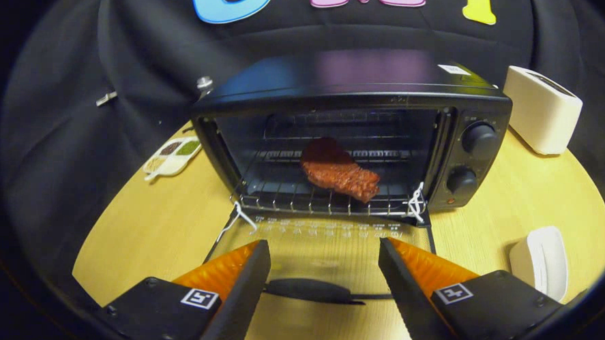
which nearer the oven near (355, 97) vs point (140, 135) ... the oven near (355, 97)
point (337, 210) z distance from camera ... 25.9 cm
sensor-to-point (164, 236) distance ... 32.4 cm
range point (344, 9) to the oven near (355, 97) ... 56.8 cm
